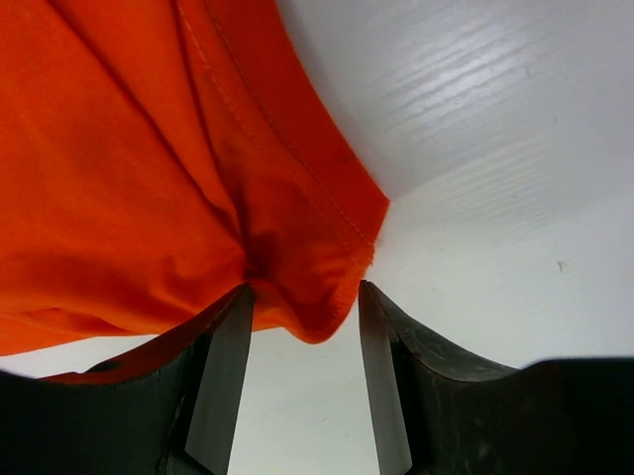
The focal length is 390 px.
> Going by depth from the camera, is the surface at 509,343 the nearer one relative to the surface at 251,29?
No.
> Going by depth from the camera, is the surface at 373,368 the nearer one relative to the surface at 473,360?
No.
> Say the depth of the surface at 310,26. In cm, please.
About 12.7 centimetres.
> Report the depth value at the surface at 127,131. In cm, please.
Maybe 14.3 centimetres.
